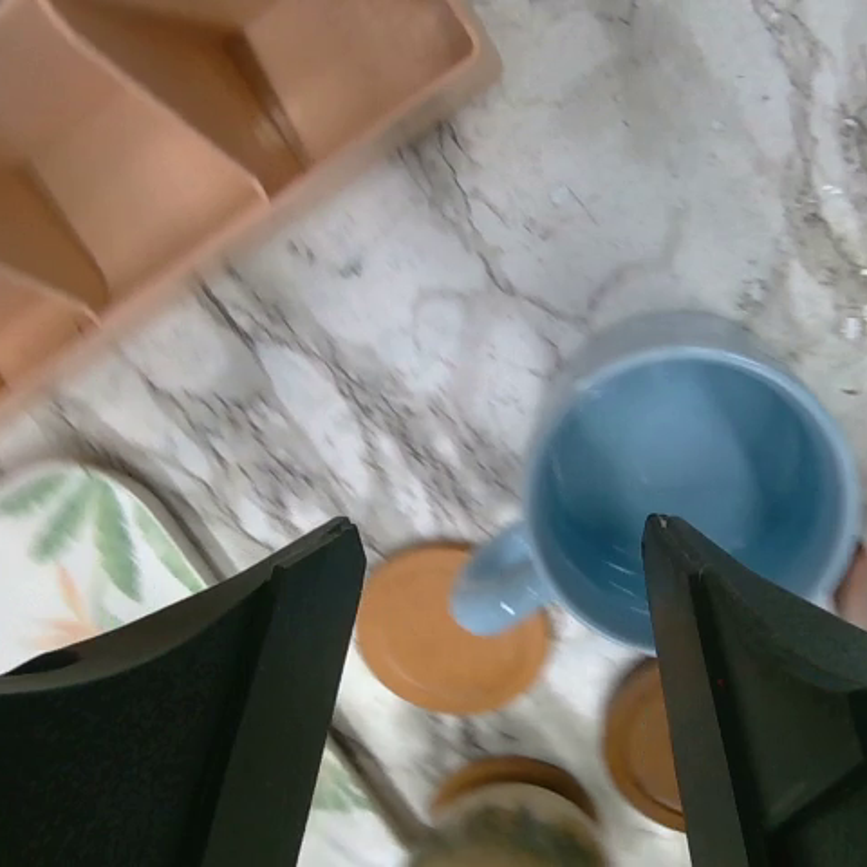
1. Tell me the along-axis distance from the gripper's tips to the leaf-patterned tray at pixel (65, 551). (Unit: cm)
9.2 centimetres
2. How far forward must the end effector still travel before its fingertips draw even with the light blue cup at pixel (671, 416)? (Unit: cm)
9.4 centimetres
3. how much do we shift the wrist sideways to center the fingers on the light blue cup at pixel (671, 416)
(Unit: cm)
right: 5.8 centimetres
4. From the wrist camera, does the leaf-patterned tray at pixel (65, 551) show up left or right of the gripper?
left
